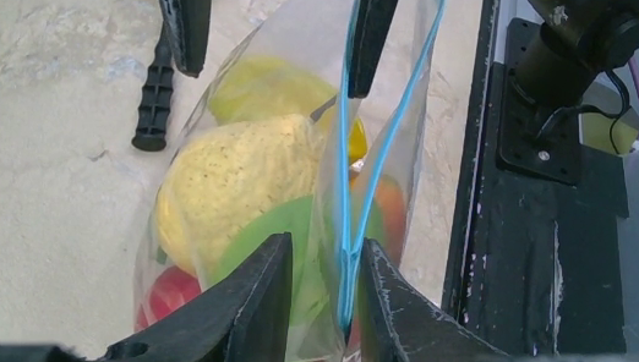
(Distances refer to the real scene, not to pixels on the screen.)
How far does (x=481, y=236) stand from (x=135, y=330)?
240 millimetres

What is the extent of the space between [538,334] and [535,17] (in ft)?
1.174

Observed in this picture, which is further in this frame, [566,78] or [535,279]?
[566,78]

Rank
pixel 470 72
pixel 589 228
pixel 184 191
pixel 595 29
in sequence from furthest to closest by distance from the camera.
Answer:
pixel 470 72 → pixel 589 228 → pixel 595 29 → pixel 184 191

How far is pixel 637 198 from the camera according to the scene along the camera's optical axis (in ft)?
1.379

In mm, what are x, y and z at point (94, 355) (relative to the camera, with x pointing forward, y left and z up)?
(304, 125, -97)

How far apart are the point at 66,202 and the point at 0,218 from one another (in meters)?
0.038

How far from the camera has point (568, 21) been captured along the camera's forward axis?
37.2cm

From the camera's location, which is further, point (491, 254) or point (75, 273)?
point (491, 254)

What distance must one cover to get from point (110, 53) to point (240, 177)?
10.27 inches

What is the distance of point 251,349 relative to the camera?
0.092m

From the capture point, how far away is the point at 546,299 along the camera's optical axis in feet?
1.177

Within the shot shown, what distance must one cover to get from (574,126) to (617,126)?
0.162 ft

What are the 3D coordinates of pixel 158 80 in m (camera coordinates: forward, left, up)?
(0.409, 0.123, 0.078)

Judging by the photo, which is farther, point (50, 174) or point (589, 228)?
point (589, 228)

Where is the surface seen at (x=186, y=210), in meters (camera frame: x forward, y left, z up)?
(0.235, 0.058, -0.013)

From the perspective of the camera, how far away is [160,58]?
42.2cm

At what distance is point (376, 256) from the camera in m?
0.123

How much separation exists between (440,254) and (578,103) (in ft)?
0.650

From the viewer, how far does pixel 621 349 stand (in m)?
0.342

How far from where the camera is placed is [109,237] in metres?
0.343

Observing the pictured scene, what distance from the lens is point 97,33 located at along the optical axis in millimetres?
441

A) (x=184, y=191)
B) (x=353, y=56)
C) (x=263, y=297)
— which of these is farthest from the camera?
(x=184, y=191)
